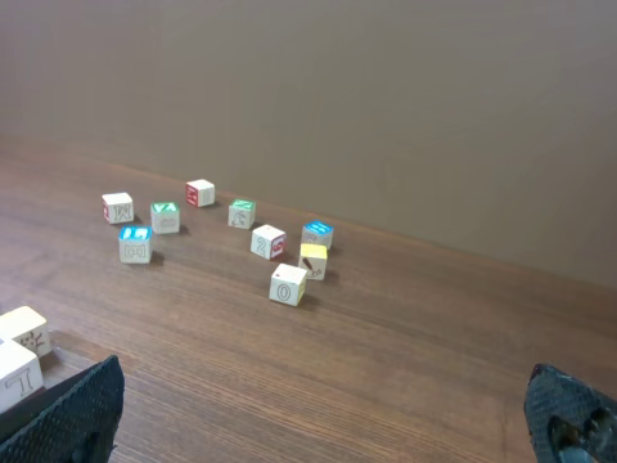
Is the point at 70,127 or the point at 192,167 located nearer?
the point at 192,167

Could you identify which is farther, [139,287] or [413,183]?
[413,183]

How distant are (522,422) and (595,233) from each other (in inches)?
13.45

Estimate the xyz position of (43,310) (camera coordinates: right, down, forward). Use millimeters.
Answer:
(-237, 71, 381)

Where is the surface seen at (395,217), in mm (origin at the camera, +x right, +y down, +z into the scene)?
(132, -20, 629)

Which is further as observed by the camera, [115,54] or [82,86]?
[82,86]

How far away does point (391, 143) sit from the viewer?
58.7 cm

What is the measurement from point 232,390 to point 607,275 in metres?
0.534

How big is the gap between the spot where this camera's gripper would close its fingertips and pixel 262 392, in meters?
0.252

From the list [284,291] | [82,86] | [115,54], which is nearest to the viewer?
[284,291]

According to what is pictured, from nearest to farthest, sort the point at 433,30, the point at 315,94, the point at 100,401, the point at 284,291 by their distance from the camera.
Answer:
the point at 100,401
the point at 284,291
the point at 433,30
the point at 315,94

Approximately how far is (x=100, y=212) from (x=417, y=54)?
1.529 feet

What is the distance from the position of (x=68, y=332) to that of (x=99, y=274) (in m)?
0.093

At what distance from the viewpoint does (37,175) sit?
657 millimetres

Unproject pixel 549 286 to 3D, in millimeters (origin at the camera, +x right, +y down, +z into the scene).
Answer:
(320, 73, 537)

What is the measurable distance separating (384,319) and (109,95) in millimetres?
587

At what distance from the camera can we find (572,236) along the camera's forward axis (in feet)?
1.820

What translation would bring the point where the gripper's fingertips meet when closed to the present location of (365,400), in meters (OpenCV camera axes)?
(0.042, 0.100, 0.236)

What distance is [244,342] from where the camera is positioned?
37.4 cm

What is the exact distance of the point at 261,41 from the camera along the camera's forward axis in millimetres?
590

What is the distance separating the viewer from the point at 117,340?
35.8cm

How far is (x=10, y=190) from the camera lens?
593 mm

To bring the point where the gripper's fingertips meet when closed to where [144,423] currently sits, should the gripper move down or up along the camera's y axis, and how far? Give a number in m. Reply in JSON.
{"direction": "down", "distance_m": 0.098}

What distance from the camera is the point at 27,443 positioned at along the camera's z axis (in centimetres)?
6.7

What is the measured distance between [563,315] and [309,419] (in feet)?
1.137

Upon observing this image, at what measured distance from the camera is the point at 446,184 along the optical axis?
58.5 centimetres

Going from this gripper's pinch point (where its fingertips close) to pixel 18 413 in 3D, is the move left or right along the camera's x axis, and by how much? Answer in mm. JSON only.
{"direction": "left", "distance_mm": 51}
